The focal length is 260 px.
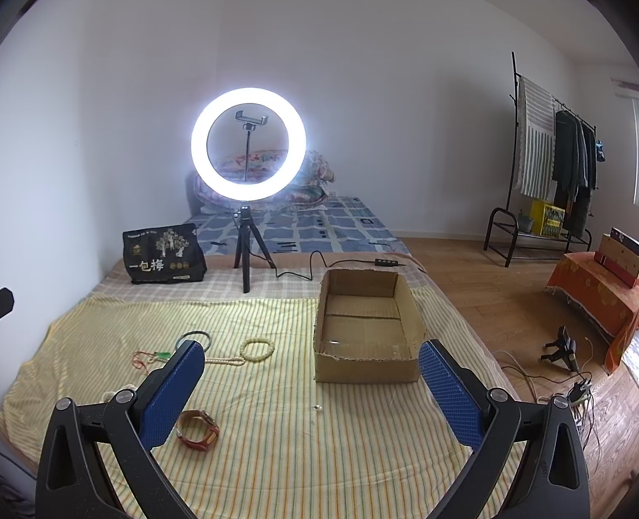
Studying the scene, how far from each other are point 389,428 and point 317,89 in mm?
1839

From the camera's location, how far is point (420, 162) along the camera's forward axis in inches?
68.17

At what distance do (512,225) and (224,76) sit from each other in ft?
8.14

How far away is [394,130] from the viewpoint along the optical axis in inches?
63.97

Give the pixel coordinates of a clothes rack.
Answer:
[546,166]

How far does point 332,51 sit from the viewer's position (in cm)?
135.4

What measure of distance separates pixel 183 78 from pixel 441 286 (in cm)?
177.5

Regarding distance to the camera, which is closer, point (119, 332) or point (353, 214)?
point (119, 332)

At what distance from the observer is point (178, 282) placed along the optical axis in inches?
23.94

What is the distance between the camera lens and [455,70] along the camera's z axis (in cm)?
138.9

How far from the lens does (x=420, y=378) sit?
35.5 cm

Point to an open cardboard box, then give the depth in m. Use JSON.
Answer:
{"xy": [369, 328], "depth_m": 0.468}

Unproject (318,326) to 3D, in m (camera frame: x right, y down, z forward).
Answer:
(-0.002, 0.108, 0.404)

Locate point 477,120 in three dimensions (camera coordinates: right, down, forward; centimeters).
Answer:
(128.5, -113.8, 156.4)

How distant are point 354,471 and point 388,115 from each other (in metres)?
1.92

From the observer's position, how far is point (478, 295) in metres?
1.19

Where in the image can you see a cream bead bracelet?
[257,349]

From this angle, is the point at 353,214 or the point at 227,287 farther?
the point at 353,214

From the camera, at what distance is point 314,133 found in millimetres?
1612

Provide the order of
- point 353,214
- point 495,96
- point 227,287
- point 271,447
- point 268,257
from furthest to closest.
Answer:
1. point 495,96
2. point 353,214
3. point 268,257
4. point 227,287
5. point 271,447
